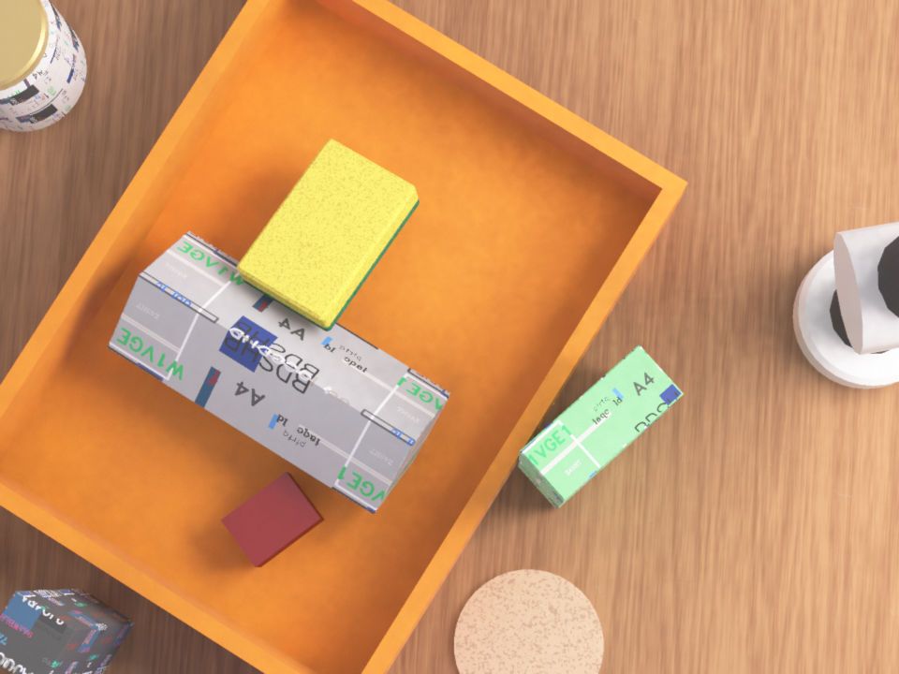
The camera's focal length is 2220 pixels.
- What is the true 3D distance from the block at (272, 520) to the box at (597, 427)?
- 0.8 ft
- what depth is the sponge at (329, 234) at
- 4.6 ft
- I'm checking: the block at (272, 520) further than 9.2 ft from the camera?
- No
- Work out how far the spot at (505, 545) is from the camera's viewpoint.
- 4.8 ft
- Between the spot at (407, 63) and the box at (597, 427), which is at greater depth?
- The spot at (407, 63)
- At what distance from the camera does the spot at (842, 550) appear?
- 4.7 ft
- Find the distance between the spot at (496, 658) and the camera.
- 4.7 ft
